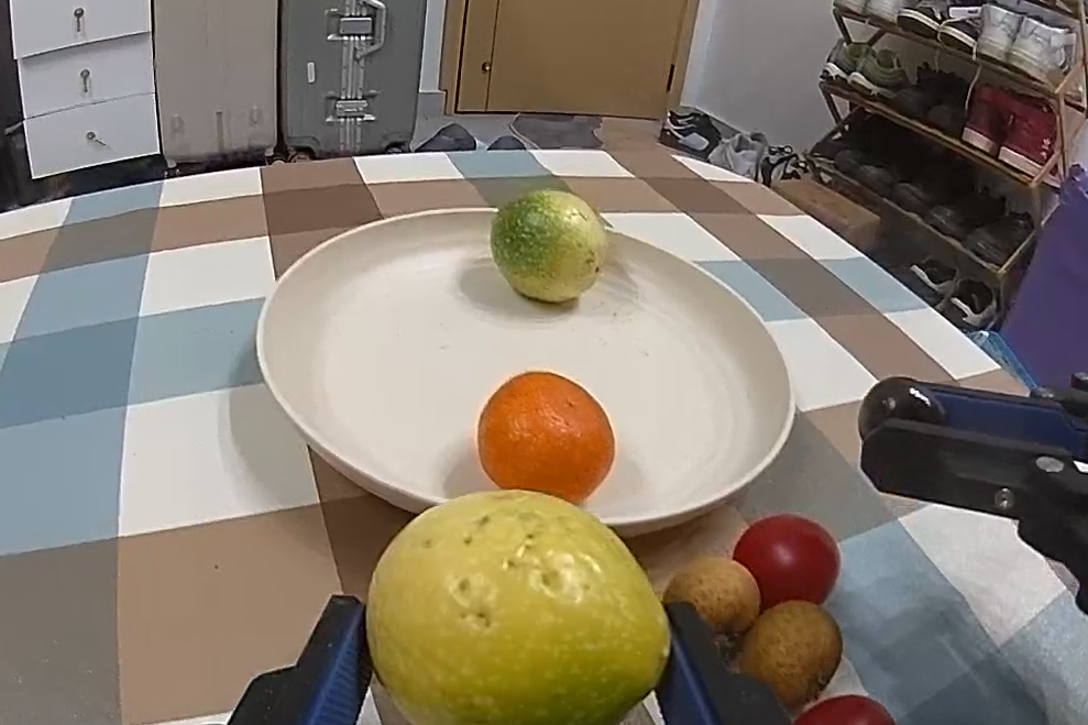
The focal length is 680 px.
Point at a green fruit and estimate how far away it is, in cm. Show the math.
Pixel: (549, 245)
Endpoints: (491, 247), (608, 247)
Apparent size = 608 - 491 = 117 px
Physical size: about 5.0 cm
Distance from the camera = focal length * physical size / apparent size = 680 * 5.0 / 117 = 29.1 cm
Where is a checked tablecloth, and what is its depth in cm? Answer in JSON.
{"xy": [35, 432], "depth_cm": 20.8}
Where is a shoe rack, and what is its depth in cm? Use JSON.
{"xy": [959, 80], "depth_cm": 116.0}
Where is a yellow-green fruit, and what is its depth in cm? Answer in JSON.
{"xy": [516, 625], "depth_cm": 9.5}
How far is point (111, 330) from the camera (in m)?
0.26
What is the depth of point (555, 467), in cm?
18.7
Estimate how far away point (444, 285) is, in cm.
30.2
